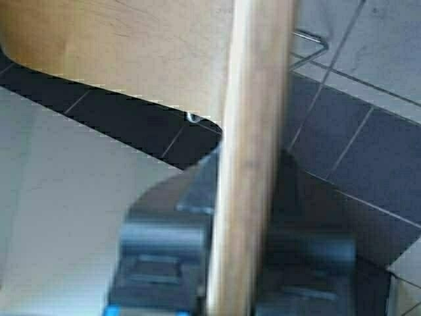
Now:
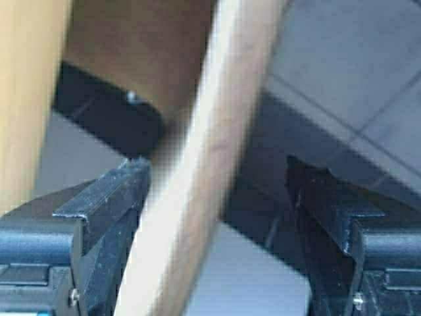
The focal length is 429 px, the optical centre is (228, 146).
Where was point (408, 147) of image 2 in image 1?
out of view
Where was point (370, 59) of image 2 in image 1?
[395, 17]
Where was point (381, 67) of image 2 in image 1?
[409, 23]
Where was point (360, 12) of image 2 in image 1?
out of view
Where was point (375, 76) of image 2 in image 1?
[404, 34]
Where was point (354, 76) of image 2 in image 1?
[382, 39]
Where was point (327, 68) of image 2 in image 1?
[352, 37]
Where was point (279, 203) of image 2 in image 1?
[334, 187]
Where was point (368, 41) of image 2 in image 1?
out of view
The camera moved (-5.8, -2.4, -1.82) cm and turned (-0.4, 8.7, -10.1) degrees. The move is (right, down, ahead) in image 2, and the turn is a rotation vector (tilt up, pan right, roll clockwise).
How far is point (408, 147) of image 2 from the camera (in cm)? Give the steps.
In image 1: out of view, so can't triangulate
Depth ≈ 94.1 cm
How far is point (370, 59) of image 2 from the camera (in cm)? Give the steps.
In image 1: (395, 17)
Lens distortion: small
Without the rotation = (395, 17) rotated by (0.4, -8.7, 10.1) degrees = (343, 44)
Disparity in x = 343 - 370 = -27 px
Pixels from centre = 343 - 228 = 115 px
Depth = (focal length · move right - pixels from centre · move ahead) / disparity = (429 · (-5.8) - 115 · (-1.82)) / (-27) = (-2488.2 - (-209.3)) / (-27) = -2278.9 / (-27) = 84.4 cm
